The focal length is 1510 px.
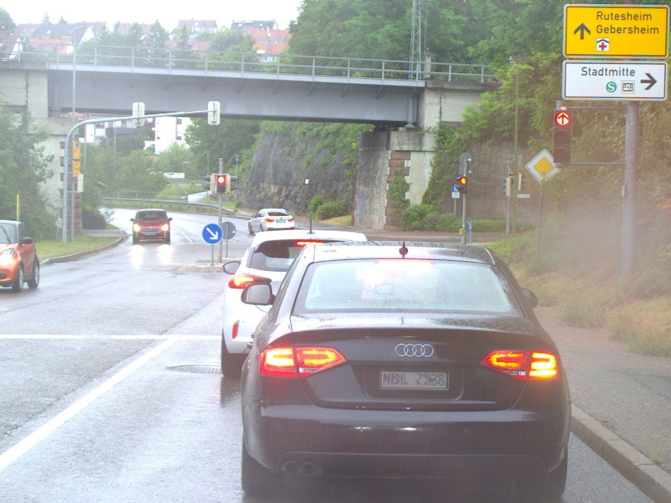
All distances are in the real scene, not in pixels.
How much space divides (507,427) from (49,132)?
7324 cm

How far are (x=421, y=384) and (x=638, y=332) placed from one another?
12050mm

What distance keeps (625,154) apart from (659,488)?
21.6 m

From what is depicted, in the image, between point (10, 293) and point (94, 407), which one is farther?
point (10, 293)

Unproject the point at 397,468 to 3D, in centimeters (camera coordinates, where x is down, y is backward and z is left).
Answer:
(106, -740, -31)

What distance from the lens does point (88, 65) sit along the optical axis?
78.3 meters

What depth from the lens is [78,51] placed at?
256ft

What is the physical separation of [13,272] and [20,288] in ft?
1.53

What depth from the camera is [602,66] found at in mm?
22999

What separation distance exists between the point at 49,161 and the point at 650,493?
64.6 metres

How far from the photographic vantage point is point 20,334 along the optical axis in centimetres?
1994

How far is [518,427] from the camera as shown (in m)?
7.39

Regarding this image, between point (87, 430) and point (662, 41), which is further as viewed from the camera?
point (662, 41)

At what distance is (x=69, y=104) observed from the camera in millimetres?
79464

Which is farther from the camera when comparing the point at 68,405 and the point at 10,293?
the point at 10,293

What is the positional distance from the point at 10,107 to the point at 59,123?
9667 millimetres

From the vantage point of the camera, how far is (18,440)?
1036 centimetres

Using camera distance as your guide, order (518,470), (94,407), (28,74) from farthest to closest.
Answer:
1. (28,74)
2. (94,407)
3. (518,470)

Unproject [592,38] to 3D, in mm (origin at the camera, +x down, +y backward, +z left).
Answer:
(-3220, -22945, -3912)

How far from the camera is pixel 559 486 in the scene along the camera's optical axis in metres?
7.52

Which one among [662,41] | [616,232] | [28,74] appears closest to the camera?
[662,41]

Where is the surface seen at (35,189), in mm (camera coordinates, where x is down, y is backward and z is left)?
(-2867, -70250, 13918)

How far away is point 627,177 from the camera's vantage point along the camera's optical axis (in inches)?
1078
